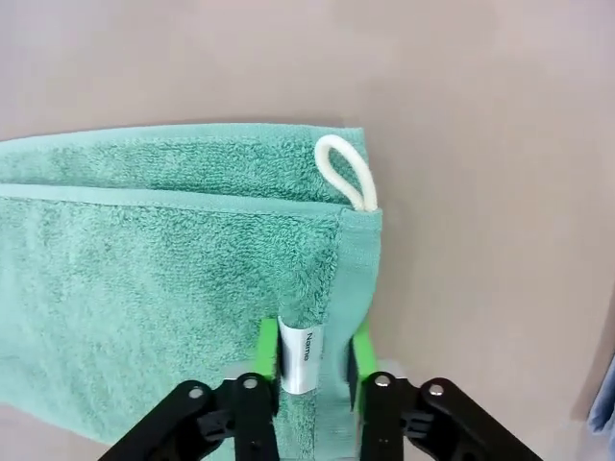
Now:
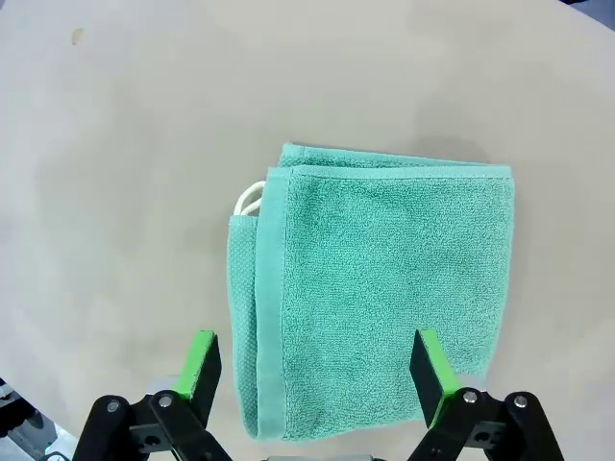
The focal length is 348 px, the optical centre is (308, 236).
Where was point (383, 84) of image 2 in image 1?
[60, 68]
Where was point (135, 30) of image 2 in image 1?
out of view
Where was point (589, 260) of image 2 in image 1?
[409, 264]
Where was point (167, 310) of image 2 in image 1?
out of view
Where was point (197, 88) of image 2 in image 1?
out of view
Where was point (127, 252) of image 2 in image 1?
out of view
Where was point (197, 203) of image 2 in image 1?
out of view
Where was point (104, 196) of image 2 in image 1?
out of view
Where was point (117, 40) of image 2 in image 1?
out of view
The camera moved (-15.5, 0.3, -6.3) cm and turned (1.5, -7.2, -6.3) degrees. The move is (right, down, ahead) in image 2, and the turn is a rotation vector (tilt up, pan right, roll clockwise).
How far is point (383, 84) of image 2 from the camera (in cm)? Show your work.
Match in image 1: (60, 68)
Lens distortion: too large to triangulate
Depth by eye ≈ 21.6 cm
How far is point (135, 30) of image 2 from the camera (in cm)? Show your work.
Match in image 1: out of view, so can't triangulate
Depth by eye ≈ 24.4 cm
